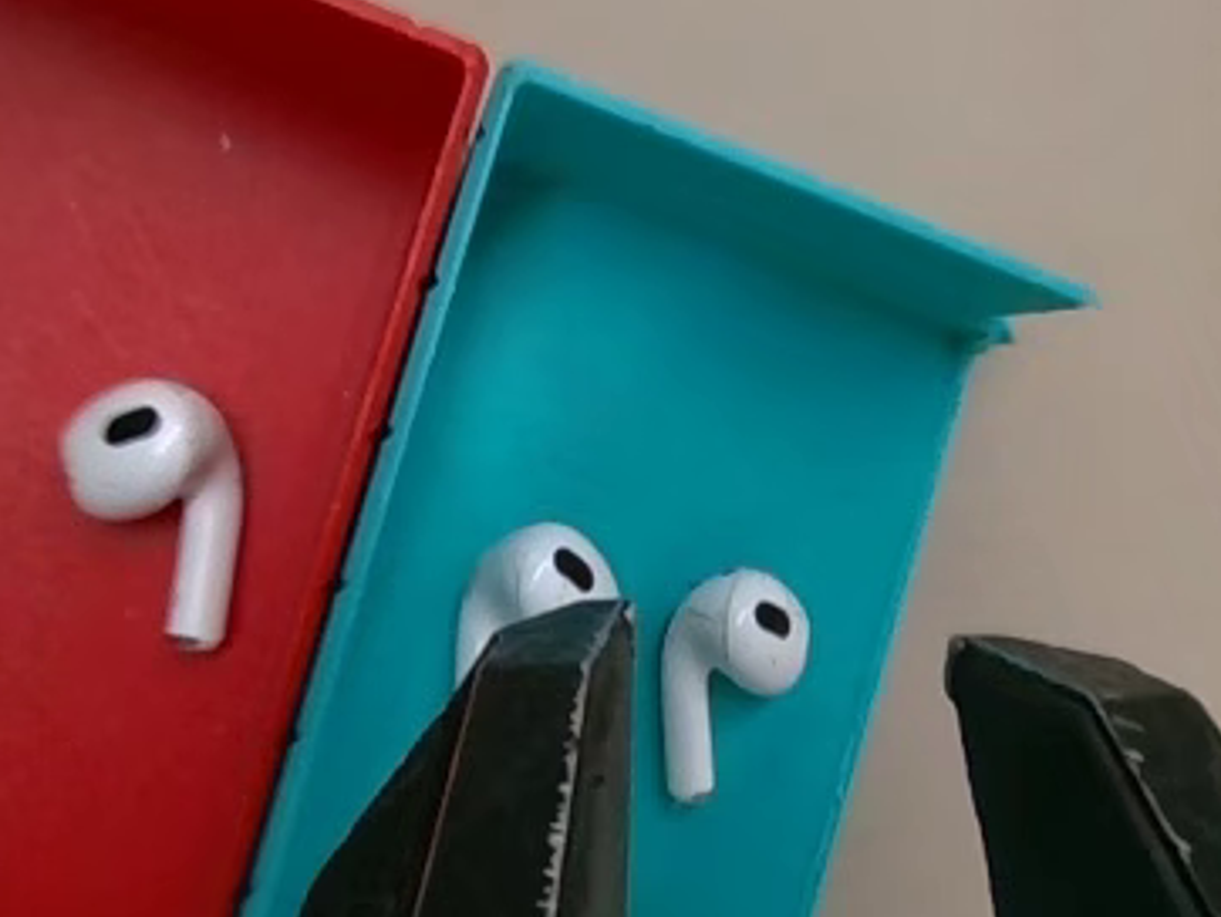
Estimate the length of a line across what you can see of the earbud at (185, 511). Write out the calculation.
Physical span ≈ 2.3 cm
Edges: (102, 395), (231, 576)
Span in the image = sqrt((231 - 102)^2 + (576 - 395)^2) = 222 px
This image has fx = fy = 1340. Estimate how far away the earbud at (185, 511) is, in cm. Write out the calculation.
Depth = focal length * physical span / span in the image = 1340 * 2.3 / 222 = 13.9 cm
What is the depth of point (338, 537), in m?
0.148
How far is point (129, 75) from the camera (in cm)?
14.6
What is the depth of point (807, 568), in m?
0.171
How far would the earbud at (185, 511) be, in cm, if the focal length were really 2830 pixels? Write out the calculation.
Depth = focal length * physical span / span in the image = 2830 * 2.3 / 222 = 29.3 cm
